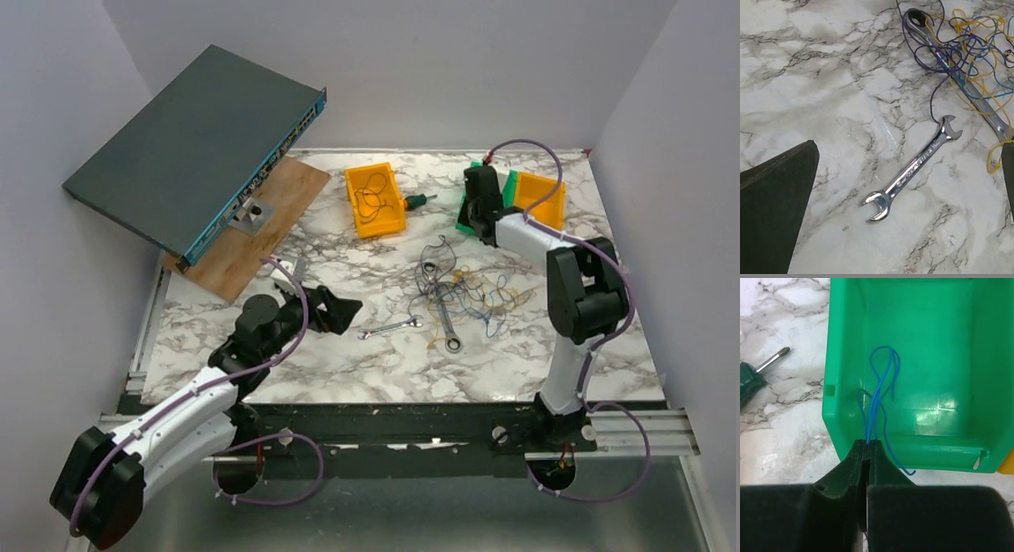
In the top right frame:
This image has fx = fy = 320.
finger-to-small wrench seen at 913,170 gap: 0.16 meters
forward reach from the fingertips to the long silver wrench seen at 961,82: 0.20 meters
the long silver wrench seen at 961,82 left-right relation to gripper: right
